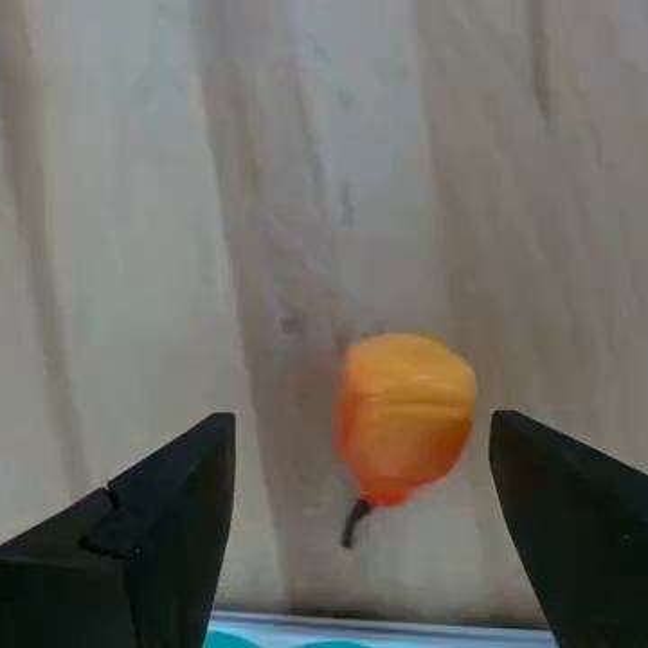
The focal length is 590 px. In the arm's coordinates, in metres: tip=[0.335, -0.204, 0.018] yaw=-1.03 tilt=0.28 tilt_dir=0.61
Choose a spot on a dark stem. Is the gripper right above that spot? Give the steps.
Dark stem: at (353, 521)
Where the gripper would land: (360, 429)
Offset right in the image ≈ 0.000 m
Offset up in the image ≈ -0.028 m
Image right, in the arm's axes = (cos(yaw), sin(yaw)) = (cos(-1.03), sin(-1.03)) = (0.515, -0.857)
Image up, in the arm's axes = (-sin(yaw), cos(yaw)) = (0.857, 0.515)
Move = offset right * image right + offset up * image up = 0.000 * (0.515, -0.857) + (-0.028) * (0.857, 0.515) = (-0.024, -0.014) m
Goal = tip + move = (0.335, -0.204) + (-0.024, -0.014) = (0.311, -0.218) m
Distance to move = sqrt((-0.024)^2 + (-0.014)^2) = 0.028 m
Lined up (within 0.02 m)? 0.028 >= 0.02, so no
